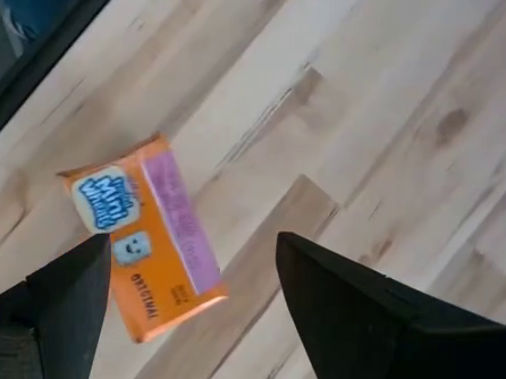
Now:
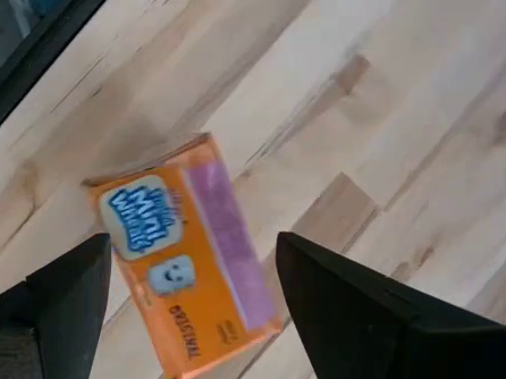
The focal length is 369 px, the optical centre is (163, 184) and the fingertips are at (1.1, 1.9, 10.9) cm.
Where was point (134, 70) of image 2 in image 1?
[112, 89]
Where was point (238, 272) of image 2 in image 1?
[188, 245]
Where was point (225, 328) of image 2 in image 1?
[178, 292]
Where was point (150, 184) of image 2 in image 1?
[112, 173]
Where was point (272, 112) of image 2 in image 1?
[237, 122]
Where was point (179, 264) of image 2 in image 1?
[138, 239]
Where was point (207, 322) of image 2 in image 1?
[162, 288]
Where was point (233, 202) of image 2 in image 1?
[183, 187]
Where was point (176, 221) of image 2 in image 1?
[134, 203]
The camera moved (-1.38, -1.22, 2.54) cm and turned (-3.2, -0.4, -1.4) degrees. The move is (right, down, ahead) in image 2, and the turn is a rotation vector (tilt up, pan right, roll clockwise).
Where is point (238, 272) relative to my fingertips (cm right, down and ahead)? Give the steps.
In image 1: (188, 245)
Lens distortion: small
Without the rotation = (188, 245) rotated by (3.2, 0.4, 1.4) degrees = (189, 225)
Disparity in x = 189 - 238 = -49 px
Pixels from centre = 189 - 163 = 26 px
Depth = (focal length * move right - pixels from centre * move ahead) / disparity = (369 * (-1.38) - 26 * 2.54) / (-49) = (-509.22 - 66.04) / (-49) = -575.26 / (-49) = 11.7 cm
Right of the camera = (x - centre x) * depth / focal length = (238 - 163) * 11.7 / 369 = 2.4 cm
Down from the camera = (y - centre y) * depth / focal length = (272 - 184) * 11.7 / 369 = 2.8 cm
From the fingertips = (right, down, depth) - fingertips = (2.4, 2.8, 11.7) - (1.1, 1.9, 10.9) = (1.3, 0.9, 0.8) cm
Would closing now pinch that exact spot? maybe
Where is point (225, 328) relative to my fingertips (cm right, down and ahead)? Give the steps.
In image 1: (178, 292)
Lens distortion: small
Without the rotation = (178, 292) rotated by (3.2, 0.4, 1.4) degrees = (178, 270)
Disparity in y = 270 - 328 = -58 px
Pixels from centre = 270 - 184 = 86 px
Depth = (focal length * move down - pixels from centre * move ahead) / disparity = (369 * (-1.22) - 86 * 2.54) / (-58) = (-450.18 - 218.44) / (-58) = -668.62 / (-58) = 11.5 cm
Right of the camera = (x - centre x) * depth / focal length = (225 - 163) * 11.5 / 369 = 1.9 cm
Down from the camera = (y - centre y) * depth / focal length = (328 - 184) * 11.5 / 369 = 4.5 cm
From the fingertips = (right, down, depth) - fingertips = (1.9, 4.5, 11.5) - (1.1, 1.9, 10.9) = (0.8, 2.6, 0.6) cm
Would closing now pinch that exact spot? no
